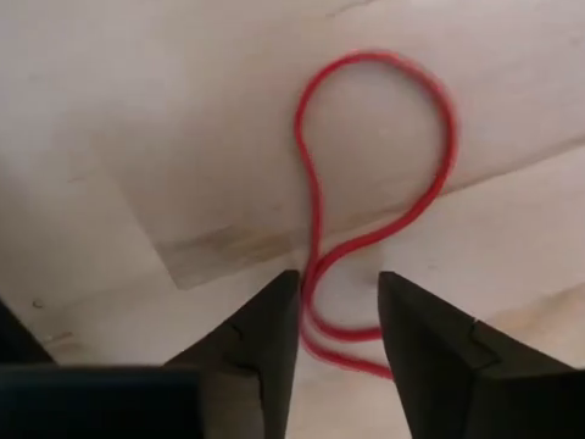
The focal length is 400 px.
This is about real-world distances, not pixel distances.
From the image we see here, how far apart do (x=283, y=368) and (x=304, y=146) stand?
50mm

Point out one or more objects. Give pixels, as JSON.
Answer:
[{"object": "red rubber band", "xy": [374, 207]}]

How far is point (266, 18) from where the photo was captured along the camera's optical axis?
82 mm

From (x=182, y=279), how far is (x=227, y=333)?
0.136 feet

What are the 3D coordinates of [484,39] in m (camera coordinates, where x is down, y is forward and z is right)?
(-0.040, 0.087, 0.043)

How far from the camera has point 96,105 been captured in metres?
0.087

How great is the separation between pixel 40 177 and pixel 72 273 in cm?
2.6

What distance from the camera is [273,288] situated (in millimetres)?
92

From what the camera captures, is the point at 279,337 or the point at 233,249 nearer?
the point at 279,337

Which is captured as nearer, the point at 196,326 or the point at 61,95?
the point at 61,95

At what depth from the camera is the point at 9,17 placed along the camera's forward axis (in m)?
0.079

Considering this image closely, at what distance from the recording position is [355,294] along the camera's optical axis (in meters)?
0.114

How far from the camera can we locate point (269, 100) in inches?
3.51

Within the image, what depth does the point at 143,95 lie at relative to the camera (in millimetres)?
87

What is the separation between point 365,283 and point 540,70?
0.069m

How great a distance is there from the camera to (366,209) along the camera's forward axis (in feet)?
0.337

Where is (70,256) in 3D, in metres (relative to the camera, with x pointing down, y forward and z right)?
(0.009, 0.101, -0.056)
